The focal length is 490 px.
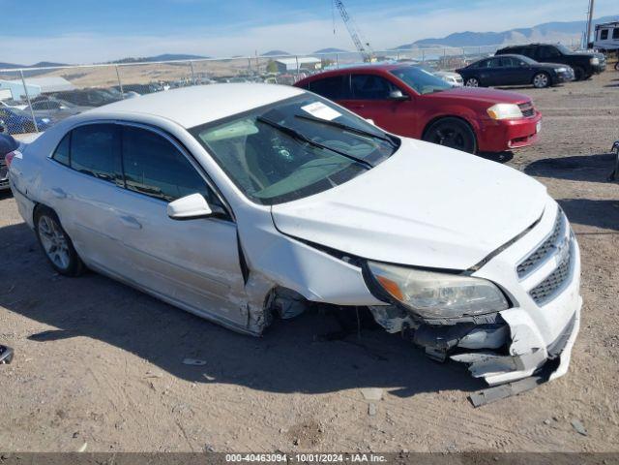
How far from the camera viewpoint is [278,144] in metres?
3.48

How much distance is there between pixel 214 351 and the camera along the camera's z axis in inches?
135

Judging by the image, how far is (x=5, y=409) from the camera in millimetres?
3055

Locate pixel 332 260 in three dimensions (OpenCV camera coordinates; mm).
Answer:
(123, 149, 2666)

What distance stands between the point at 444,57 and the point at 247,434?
33.8 metres

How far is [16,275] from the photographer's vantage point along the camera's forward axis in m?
4.99

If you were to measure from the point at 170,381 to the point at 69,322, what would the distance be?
137cm

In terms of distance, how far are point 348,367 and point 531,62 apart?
2040 centimetres

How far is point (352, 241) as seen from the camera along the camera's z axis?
2666 millimetres

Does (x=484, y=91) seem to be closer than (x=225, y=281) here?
No

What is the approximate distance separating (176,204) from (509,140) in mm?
5792

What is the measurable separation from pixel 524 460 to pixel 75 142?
4089mm

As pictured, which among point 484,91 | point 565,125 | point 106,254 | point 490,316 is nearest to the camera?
point 490,316

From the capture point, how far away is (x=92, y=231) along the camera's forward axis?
13.4 ft

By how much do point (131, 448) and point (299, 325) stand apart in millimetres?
1398

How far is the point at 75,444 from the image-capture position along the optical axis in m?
2.74

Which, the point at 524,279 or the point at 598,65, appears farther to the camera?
the point at 598,65

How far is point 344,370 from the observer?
309 centimetres

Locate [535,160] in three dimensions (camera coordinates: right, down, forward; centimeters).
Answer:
(353, -113, 773)

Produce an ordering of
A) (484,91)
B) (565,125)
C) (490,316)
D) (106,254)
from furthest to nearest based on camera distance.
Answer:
1. (565,125)
2. (484,91)
3. (106,254)
4. (490,316)

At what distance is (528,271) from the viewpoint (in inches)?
101

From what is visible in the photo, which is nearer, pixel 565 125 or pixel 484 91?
pixel 484 91

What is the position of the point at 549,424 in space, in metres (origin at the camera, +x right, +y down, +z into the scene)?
(1.23, 0.98, 2.53)
